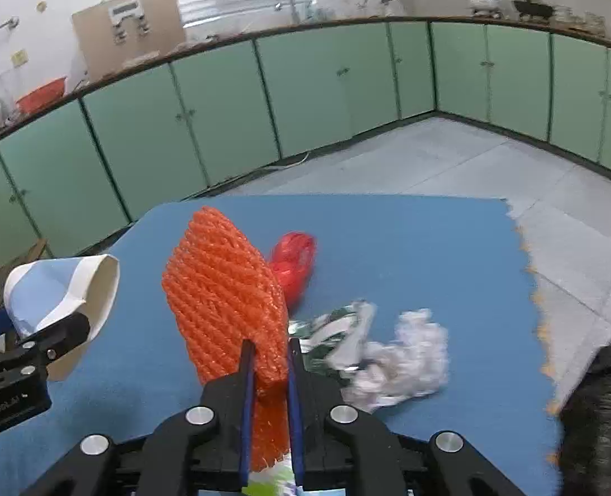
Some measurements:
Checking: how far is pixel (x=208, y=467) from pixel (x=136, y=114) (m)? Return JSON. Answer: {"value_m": 1.64}
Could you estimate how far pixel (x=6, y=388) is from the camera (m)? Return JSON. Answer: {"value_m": 0.08}
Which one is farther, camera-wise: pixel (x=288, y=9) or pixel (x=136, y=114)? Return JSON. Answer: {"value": "pixel (x=288, y=9)"}
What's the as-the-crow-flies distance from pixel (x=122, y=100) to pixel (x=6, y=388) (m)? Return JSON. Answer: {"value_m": 1.57}
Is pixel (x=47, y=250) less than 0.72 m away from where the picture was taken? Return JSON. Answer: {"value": false}
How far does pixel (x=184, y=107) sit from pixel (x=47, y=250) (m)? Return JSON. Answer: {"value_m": 0.98}
